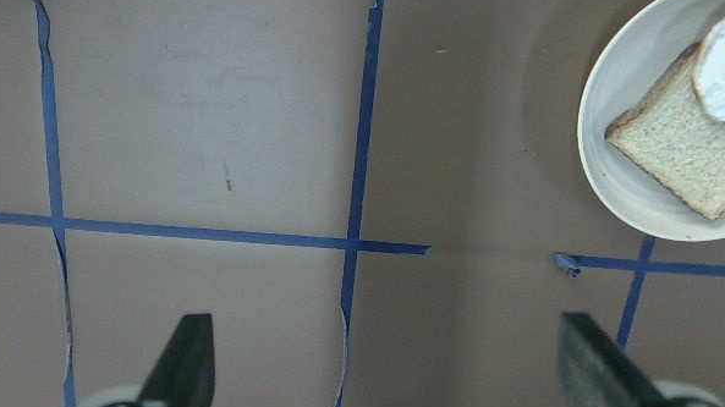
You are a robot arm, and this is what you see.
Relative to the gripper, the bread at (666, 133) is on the right.
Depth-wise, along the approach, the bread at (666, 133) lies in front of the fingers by 0.259 m.
